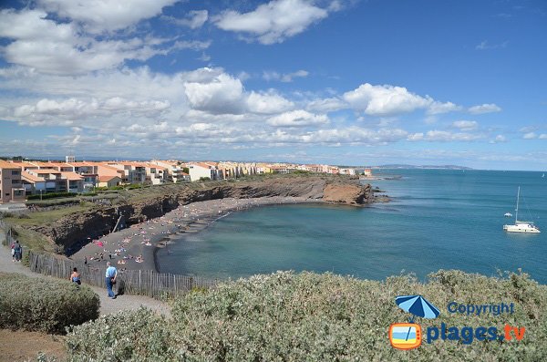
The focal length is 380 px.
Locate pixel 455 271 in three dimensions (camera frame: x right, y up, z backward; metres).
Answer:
(5.52, -2.74, -11.62)

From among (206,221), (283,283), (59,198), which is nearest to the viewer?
(283,283)

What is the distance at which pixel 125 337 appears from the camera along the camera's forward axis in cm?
573

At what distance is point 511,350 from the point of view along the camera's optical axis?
536 cm

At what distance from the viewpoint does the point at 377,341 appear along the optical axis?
549 centimetres

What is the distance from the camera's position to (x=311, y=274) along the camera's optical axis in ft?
33.0

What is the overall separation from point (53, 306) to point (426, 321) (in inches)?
339

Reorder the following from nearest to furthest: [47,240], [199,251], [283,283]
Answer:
[283,283], [47,240], [199,251]

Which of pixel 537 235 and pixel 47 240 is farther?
pixel 537 235

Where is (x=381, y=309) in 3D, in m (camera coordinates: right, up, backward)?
(1.98, -2.36, -7.02)

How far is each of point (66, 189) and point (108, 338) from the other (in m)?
69.2

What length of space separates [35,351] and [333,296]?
6389 millimetres

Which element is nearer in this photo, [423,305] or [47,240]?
[423,305]

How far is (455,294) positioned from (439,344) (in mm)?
4049

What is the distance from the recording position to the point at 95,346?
5734mm

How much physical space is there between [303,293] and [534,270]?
130 feet

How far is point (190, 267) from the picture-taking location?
36250 millimetres

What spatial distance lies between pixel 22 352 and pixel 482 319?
9.00 metres

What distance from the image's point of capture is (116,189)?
7288cm

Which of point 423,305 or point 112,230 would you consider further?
point 112,230

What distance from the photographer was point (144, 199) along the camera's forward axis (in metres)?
63.8

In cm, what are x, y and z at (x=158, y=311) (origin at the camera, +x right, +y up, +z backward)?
(-412, -465, -1366)

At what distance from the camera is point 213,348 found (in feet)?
17.8
